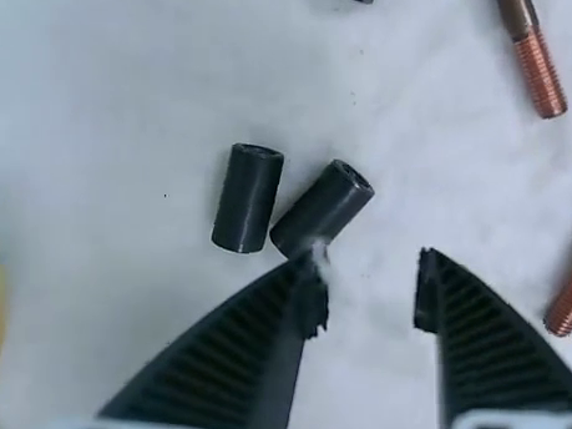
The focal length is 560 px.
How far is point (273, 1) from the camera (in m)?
0.191
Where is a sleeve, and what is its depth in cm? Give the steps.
Pixel: (322, 210)
Edge pixels: (283, 255), (358, 172)
Span in the image = sqrt((358 - 283)^2 + (255 - 172)^2) = 112 px
True span: about 3.7 cm
Depth = focal length * true span / span in the image = 560 * 3.7 / 112 = 18.5 cm
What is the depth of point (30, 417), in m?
0.218
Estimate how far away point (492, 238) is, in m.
0.194
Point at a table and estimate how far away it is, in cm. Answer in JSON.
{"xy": [101, 35], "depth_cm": 19.8}
